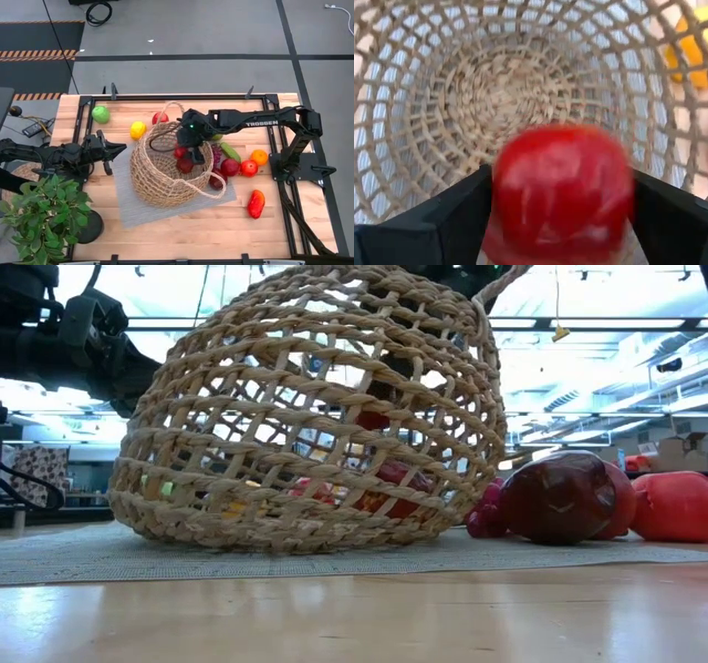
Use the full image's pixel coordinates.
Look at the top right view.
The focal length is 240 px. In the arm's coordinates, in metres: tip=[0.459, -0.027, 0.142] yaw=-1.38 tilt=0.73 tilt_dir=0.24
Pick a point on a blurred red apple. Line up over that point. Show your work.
Blurred red apple: pixel (560, 192)
Spot straight below the gripper: (559, 174)
Gap right in the picture ≈ -0.002 m
Gap up in the picture ≈ -0.011 m
Picture right, in the arm's axes = (cos(yaw), sin(yaw)) = (cos(-1.38), sin(-1.38)) = (0.190, -0.982)
Picture up, in the arm's axes = (-sin(yaw), cos(yaw)) = (0.982, 0.190)
Move = gap right × picture right + gap up × picture up = -0.002 × (0.190, -0.982) + (-0.011) × (0.982, 0.190) = (-0.011, 0.000) m
Target = tip + move = (0.459, -0.027) + (-0.011, 0.000) = (0.448, -0.027) m
Length of the move = √((-0.011)² + 0.000²) = 0.011 m
Lined up before the move (within 0.02 m)? 0.011 < 0.02, so yes
